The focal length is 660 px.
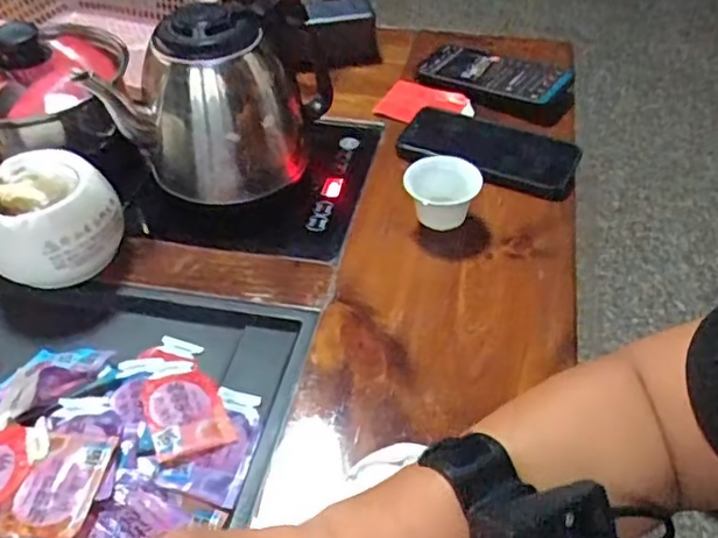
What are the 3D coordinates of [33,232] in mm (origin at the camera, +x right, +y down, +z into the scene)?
(-224, -25, 472)

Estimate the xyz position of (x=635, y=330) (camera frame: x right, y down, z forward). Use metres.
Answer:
(0.614, 0.136, 1.422)

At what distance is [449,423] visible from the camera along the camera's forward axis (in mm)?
424

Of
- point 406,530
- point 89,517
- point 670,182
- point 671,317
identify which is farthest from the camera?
point 670,182

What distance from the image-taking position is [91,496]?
37.5 cm

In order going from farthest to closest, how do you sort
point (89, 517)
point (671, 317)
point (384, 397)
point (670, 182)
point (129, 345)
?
point (670, 182) → point (671, 317) → point (129, 345) → point (384, 397) → point (89, 517)

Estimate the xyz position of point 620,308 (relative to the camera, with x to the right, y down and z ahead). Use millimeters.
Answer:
(599, 89, 1469)

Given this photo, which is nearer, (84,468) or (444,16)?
(84,468)

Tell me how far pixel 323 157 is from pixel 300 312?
0.191 metres

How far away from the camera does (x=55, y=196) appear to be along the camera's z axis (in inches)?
20.33

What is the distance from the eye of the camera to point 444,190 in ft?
1.810

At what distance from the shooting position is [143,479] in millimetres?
396

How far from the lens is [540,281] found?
51.0 centimetres

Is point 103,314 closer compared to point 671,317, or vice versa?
point 103,314

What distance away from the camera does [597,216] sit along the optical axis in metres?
1.745

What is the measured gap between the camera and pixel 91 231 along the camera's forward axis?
0.491 metres

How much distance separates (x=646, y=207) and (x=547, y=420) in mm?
1659

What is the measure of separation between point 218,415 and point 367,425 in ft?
0.322

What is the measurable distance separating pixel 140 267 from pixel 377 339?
201 mm

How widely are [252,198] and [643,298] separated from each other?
119.8 centimetres

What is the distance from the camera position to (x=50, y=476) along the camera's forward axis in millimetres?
378

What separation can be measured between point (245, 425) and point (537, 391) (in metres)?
0.190

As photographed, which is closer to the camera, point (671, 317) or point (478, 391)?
point (478, 391)
